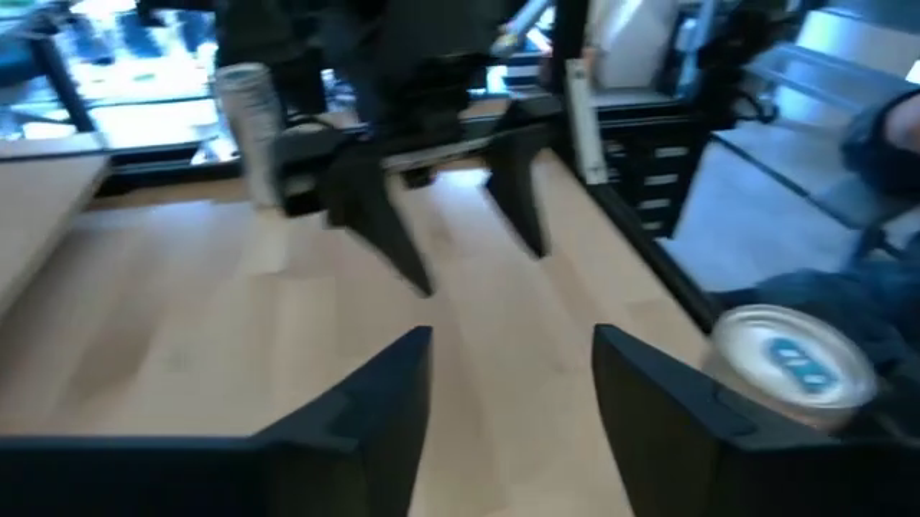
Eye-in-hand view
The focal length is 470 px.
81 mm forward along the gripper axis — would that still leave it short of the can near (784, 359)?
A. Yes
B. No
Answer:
B
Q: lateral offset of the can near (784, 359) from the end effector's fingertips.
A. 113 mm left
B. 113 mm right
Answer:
B
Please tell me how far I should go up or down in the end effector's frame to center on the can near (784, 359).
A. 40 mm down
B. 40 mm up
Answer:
A
